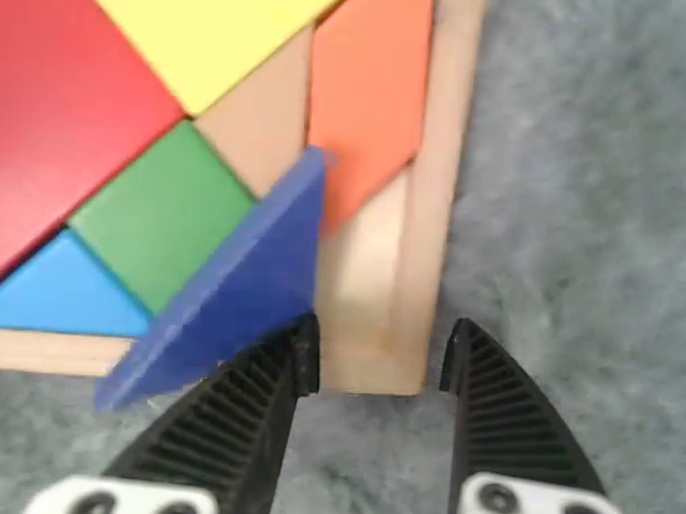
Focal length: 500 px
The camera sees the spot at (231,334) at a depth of 11.0 centimeters.
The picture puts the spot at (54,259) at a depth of 11.5 centimeters.
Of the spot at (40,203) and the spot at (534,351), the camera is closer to the spot at (40,203).
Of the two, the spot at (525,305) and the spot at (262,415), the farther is the spot at (525,305).
